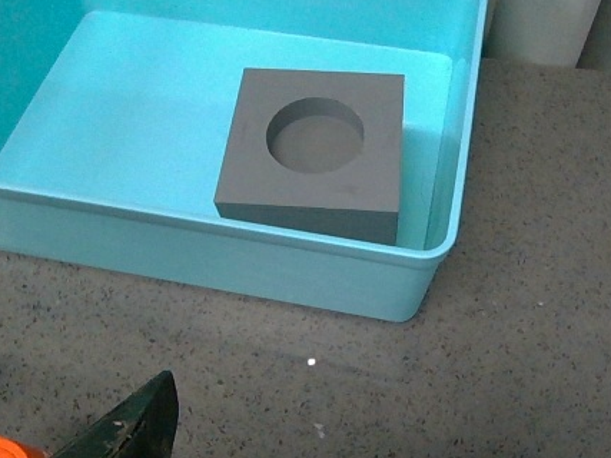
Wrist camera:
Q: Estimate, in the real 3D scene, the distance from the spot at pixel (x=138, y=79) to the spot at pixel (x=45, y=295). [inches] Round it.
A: A string stretched from the spot at pixel (x=138, y=79) to the spot at pixel (x=45, y=295) would measure 7 inches.
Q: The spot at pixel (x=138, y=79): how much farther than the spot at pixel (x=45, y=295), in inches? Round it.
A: The difference in camera distance, the spot at pixel (x=138, y=79) minus the spot at pixel (x=45, y=295), is 3 inches.
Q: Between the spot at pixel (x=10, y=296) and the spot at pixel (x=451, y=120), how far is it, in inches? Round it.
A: distance from the spot at pixel (x=451, y=120) to the spot at pixel (x=10, y=296) is roughly 11 inches
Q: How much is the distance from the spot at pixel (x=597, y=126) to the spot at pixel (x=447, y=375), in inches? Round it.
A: The vector from the spot at pixel (x=597, y=126) to the spot at pixel (x=447, y=375) has a length of 8 inches.
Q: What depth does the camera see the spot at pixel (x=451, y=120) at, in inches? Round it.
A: The depth at the spot at pixel (x=451, y=120) is 13 inches.
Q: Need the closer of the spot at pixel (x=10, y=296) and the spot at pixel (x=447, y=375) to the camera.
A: Between the spot at pixel (x=10, y=296) and the spot at pixel (x=447, y=375), the one more in the foreground is the spot at pixel (x=447, y=375).
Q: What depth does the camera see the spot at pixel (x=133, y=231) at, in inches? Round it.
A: Looking through the camera, the spot at pixel (x=133, y=231) is about 11 inches away.
